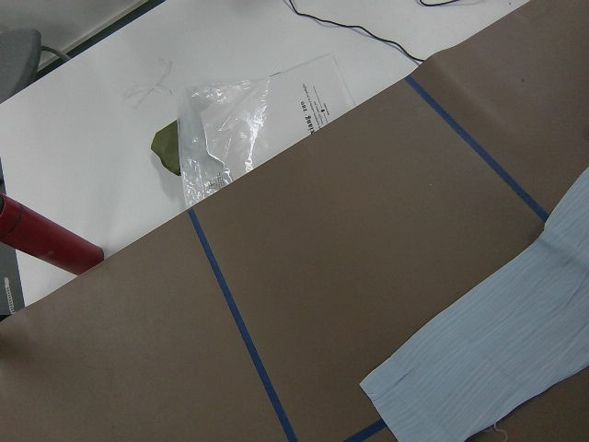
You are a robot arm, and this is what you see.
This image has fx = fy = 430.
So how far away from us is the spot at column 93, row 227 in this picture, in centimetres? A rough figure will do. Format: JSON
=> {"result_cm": 85}
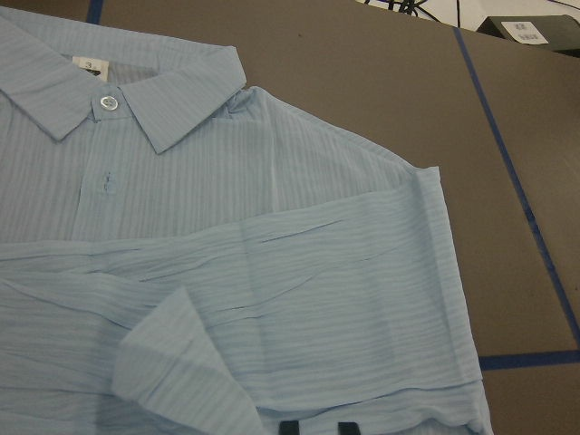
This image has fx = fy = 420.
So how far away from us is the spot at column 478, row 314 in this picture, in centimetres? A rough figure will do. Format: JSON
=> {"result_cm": 33}
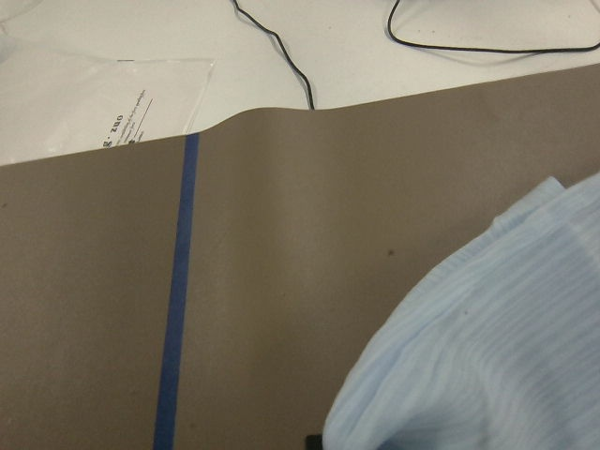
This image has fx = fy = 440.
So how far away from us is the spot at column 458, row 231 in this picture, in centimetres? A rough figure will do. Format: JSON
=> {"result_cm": 24}
